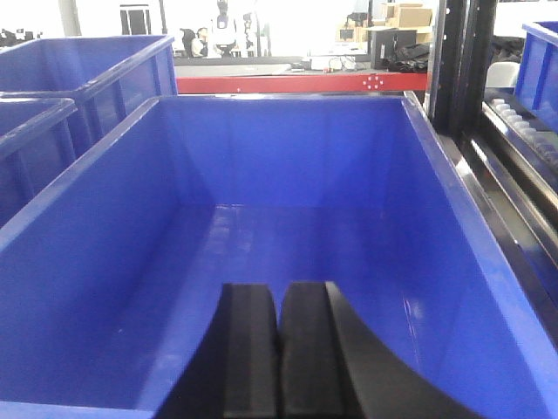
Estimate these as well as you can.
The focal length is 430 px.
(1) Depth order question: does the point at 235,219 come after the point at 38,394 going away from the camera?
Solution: Yes
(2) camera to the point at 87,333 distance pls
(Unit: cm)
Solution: 40.2 centimeters
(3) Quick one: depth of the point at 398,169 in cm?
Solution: 54.8 centimeters
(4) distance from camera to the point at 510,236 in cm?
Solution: 60.8 centimeters
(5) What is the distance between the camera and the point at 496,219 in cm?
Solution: 63.7 centimeters
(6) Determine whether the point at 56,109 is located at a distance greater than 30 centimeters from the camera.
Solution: Yes
